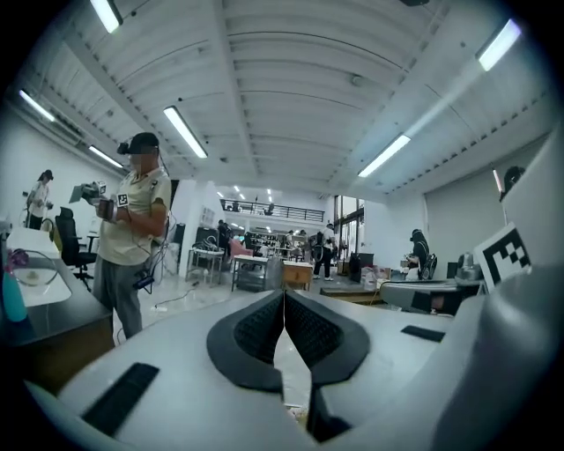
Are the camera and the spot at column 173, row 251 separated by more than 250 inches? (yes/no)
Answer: no
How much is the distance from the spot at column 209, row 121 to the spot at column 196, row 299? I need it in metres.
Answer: 2.894 metres
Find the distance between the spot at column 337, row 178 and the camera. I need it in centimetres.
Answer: 286.4 centimetres
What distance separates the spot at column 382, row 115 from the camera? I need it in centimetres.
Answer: 121.5 centimetres
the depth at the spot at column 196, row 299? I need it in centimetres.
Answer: 178.3 centimetres
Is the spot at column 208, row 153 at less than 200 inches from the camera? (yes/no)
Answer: yes
